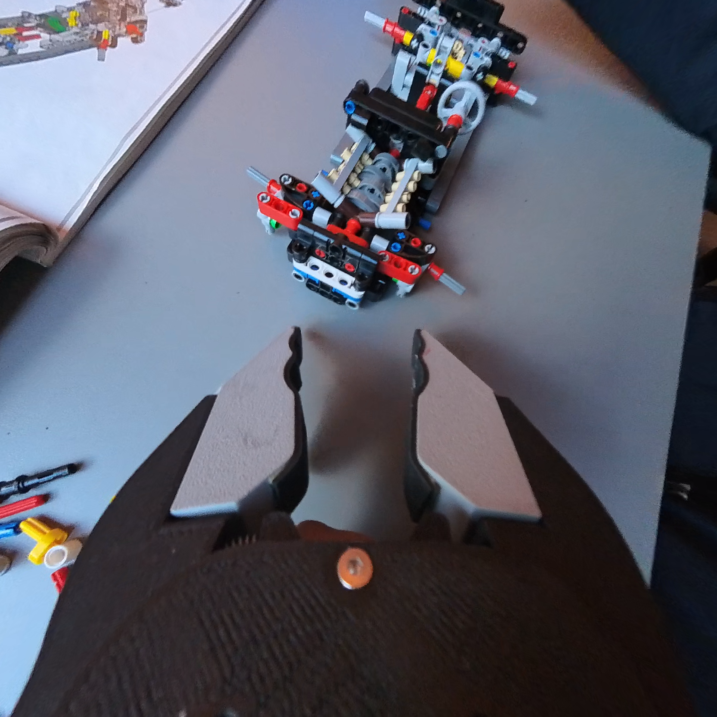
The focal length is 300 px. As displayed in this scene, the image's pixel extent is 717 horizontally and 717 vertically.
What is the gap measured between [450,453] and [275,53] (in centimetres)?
28.5

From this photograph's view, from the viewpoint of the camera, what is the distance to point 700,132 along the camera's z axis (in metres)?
0.254

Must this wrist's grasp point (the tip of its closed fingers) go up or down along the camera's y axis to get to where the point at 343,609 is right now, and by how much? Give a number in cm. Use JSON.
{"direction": "down", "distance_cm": 5.3}

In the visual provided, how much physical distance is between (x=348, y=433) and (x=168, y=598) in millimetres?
105

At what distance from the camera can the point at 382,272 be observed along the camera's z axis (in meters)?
0.152

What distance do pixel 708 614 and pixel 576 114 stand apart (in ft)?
1.076

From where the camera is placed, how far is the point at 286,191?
0.148 metres

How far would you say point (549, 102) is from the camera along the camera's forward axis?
24.0cm

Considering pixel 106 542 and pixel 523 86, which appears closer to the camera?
pixel 106 542

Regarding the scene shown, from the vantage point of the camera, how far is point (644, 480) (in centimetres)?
16.4

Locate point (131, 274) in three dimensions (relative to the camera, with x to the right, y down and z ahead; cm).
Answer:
(-11.6, -4.3, 15.3)

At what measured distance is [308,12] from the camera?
227 mm

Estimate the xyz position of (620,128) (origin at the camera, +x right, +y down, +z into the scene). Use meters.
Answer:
(0.212, -0.186, 0.244)

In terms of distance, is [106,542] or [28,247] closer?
[106,542]

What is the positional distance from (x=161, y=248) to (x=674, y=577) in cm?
30.6

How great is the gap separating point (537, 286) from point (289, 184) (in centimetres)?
15.8

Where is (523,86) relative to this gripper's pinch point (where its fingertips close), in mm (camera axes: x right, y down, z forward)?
(132, -203, 88)

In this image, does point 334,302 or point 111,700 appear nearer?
point 111,700

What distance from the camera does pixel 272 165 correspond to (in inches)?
7.26

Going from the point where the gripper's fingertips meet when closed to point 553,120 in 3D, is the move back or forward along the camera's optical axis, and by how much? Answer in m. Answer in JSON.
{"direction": "forward", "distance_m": 0.082}

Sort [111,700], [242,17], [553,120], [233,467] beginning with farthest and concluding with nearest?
[553,120] > [242,17] > [233,467] > [111,700]

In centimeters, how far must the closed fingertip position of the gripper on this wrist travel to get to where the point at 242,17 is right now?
24.4

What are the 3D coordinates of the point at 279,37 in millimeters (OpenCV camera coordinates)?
(-57, -229, 215)

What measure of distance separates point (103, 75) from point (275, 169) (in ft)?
0.373

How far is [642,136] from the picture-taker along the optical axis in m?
0.245

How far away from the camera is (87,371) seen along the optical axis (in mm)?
138

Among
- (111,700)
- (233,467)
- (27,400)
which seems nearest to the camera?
(111,700)
